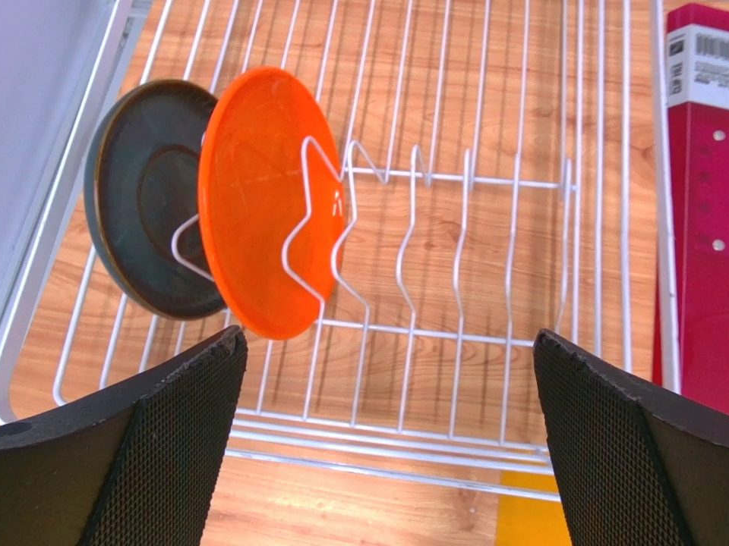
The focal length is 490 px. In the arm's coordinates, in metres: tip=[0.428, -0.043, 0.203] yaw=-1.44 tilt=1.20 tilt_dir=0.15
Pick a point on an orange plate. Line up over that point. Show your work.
Orange plate: pixel (267, 114)
Going straight down, the gripper lands at: (402, 397)
Gap right in the picture ≈ -0.073 m
Gap up in the picture ≈ 0.143 m
Picture right, in the arm's axes = (cos(yaw), sin(yaw)) = (cos(-1.44), sin(-1.44)) = (0.130, -0.991)
Picture up, in the arm's axes = (-sin(yaw), cos(yaw)) = (0.991, 0.130)
Move = gap right × picture right + gap up × picture up = -0.073 × (0.130, -0.991) + 0.143 × (0.991, 0.130) = (0.132, 0.091) m
New position = tip + move = (0.428, -0.043) + (0.132, 0.091) = (0.560, 0.048) m
Distance to move = √(0.132² + 0.091²) = 0.160 m
Lined up before the move (within 0.02 m)? 0.160 ≥ 0.02, so no
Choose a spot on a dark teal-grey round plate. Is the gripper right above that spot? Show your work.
Dark teal-grey round plate: pixel (143, 154)
Going straight down, the gripper lands at: (402, 397)
Gap right in the picture ≈ -0.142 m
Gap up in the picture ≈ 0.119 m
Picture right, in the arm's axes = (cos(yaw), sin(yaw)) = (cos(-1.44), sin(-1.44)) = (0.130, -0.991)
Picture up, in the arm's axes = (-sin(yaw), cos(yaw)) = (0.991, 0.130)
Move = gap right × picture right + gap up × picture up = -0.142 × (0.130, -0.991) + 0.119 × (0.991, 0.130) = (0.099, 0.156) m
New position = tip + move = (0.428, -0.043) + (0.099, 0.156) = (0.527, 0.113) m
Distance to move = √(0.099² + 0.156²) = 0.185 m
Lined up (within 0.02 m)? 0.185 ≥ 0.02, so no
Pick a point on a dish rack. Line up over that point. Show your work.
Dish rack: pixel (473, 92)
Going straight down, the gripper lands at: (402, 397)
Gap right in the picture ≈ 0.055 m
Gap up in the picture ≈ 0.235 m
Picture right, in the arm's axes = (cos(yaw), sin(yaw)) = (cos(-1.44), sin(-1.44)) = (0.130, -0.991)
Picture up, in the arm's axes = (-sin(yaw), cos(yaw)) = (0.991, 0.130)
Move = gap right × picture right + gap up × picture up = 0.055 × (0.130, -0.991) + 0.235 × (0.991, 0.130) = (0.240, -0.024) m
New position = tip + move = (0.428, -0.043) + (0.240, -0.024) = (0.668, -0.067) m
Distance to move = √(0.240² + (-0.024)²) = 0.241 m
Lined up before the move (within 0.02 m)? 0.241 ≥ 0.02, so no
